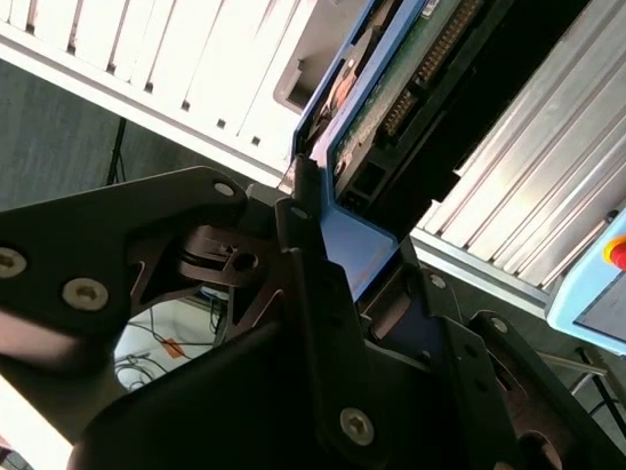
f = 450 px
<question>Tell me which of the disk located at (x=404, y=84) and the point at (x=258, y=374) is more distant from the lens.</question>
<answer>the disk located at (x=404, y=84)</answer>
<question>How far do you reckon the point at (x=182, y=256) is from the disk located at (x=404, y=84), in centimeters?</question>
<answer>approx. 7.1 centimeters</answer>
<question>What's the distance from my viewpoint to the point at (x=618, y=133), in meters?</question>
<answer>approx. 0.470 meters</answer>
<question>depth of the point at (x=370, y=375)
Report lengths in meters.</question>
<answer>approx. 0.076 meters</answer>
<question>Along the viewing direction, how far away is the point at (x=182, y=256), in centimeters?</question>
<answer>approx. 10.4 centimeters</answer>
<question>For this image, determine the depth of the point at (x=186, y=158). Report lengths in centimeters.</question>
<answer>approx. 135.7 centimeters</answer>
